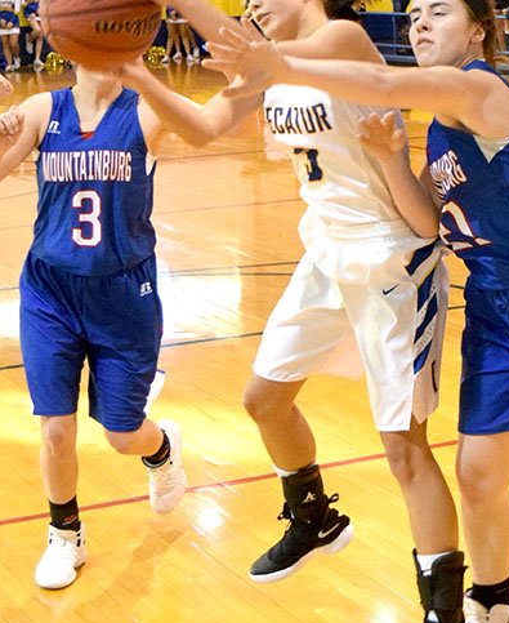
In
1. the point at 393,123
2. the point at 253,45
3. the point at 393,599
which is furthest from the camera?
the point at 393,599

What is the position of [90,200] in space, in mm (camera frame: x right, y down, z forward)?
(-485, -329, 4123)

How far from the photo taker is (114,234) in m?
4.15

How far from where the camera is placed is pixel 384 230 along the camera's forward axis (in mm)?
3440

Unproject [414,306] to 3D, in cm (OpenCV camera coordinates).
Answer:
(40, -1, 342)

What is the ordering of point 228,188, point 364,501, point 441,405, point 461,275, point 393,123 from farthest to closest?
1. point 228,188
2. point 461,275
3. point 441,405
4. point 364,501
5. point 393,123

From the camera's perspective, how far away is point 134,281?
4214mm

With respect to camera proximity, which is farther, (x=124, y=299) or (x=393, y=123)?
(x=124, y=299)

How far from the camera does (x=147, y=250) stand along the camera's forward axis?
4.26 meters

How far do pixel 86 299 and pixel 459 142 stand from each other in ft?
4.77

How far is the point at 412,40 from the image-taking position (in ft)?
10.6

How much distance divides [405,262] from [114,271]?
42.7 inches

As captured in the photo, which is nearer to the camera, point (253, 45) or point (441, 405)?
point (253, 45)

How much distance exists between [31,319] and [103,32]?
1486 mm

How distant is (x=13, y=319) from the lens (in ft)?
24.8

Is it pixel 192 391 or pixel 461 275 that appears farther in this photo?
pixel 461 275

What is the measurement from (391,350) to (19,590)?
5.13ft

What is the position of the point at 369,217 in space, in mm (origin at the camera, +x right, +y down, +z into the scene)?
(287, -236, 3463)

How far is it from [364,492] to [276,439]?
3.68 feet

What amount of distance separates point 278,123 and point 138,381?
1098 millimetres

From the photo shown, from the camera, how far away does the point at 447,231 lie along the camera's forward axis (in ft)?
10.8

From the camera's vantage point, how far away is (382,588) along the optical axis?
410 cm

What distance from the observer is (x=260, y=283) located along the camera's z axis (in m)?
8.01
